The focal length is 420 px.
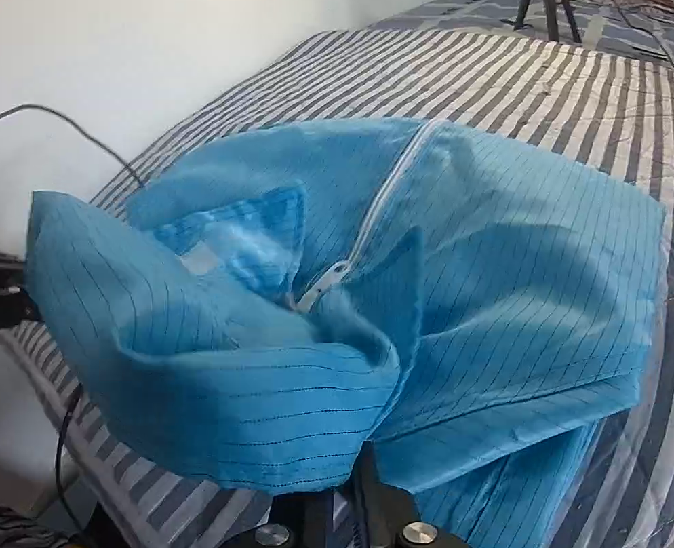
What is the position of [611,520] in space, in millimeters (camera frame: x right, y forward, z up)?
(114, 120, -95)

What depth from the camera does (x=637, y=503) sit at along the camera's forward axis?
120 mm

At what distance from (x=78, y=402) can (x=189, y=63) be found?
1.867 feet

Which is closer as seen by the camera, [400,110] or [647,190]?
[647,190]

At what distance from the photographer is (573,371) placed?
0.437ft

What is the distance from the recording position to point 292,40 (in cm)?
72.7

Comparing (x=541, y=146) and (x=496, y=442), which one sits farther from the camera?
(x=541, y=146)

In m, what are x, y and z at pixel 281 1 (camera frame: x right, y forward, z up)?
(-0.102, 0.677, 0.534)

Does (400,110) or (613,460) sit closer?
(613,460)

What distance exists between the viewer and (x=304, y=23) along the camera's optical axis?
734 millimetres

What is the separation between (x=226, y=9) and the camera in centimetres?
60.7

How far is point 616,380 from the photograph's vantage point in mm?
129

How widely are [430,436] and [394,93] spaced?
0.406 meters

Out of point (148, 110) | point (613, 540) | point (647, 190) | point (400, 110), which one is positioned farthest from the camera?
point (148, 110)

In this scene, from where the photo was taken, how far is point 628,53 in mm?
501

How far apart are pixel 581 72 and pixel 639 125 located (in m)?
0.150

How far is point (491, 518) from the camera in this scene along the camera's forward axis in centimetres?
12.4

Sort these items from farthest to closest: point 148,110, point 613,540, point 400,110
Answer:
point 148,110 > point 400,110 > point 613,540

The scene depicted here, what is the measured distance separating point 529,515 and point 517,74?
48.4 centimetres

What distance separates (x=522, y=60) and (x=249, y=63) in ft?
1.517

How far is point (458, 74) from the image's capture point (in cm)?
46.3

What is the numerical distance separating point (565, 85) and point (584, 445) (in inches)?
16.61

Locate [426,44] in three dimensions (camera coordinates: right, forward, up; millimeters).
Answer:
(135, 565, 358)
